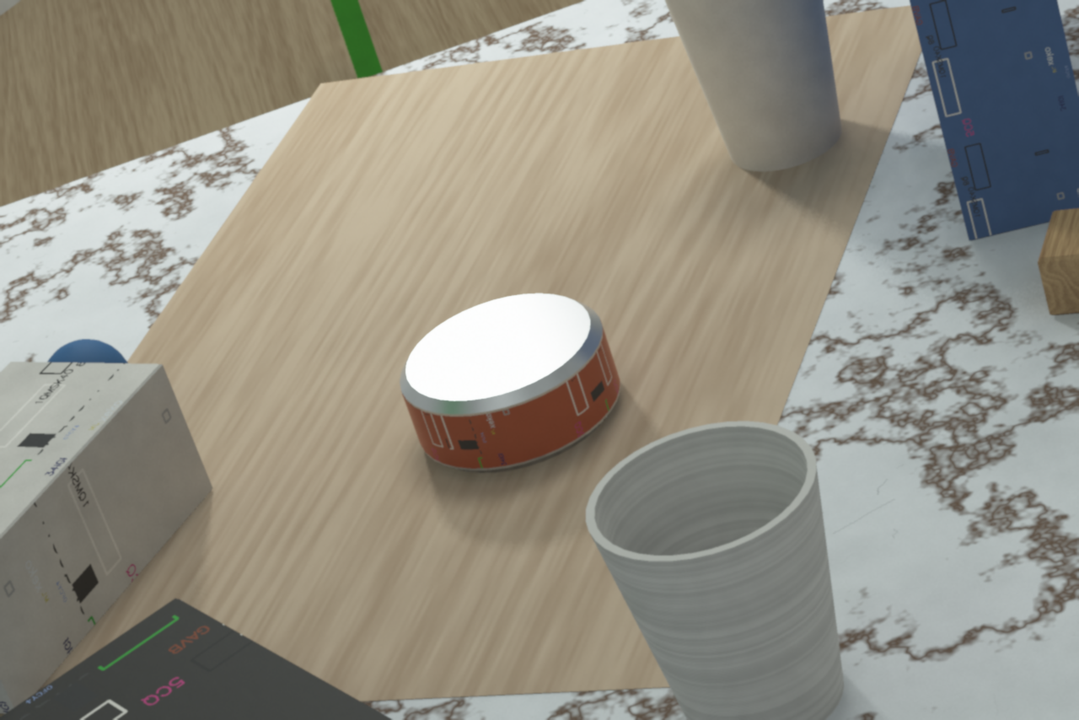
> Work out how far the cup located at (735, 596) is from the camera's viewpoint.
3 ft
> What's the as-the-crow-flies distance from the can located at (510, 383) to the surface at (110, 334)?
1 ft
> Tell me the distance from the viewpoint to the can located at (510, 383).
4 ft
> What depth does the camera see the surface at (472, 403) at?
4 ft
> Work out how far the surface at (354, 70) is from the camera's viewpoint.
12 ft
> camera to the surface at (346, 153) distance pls
5 ft
> Tell me if the surface at (163, 186) is nearer to the camera than 9 ft.
yes
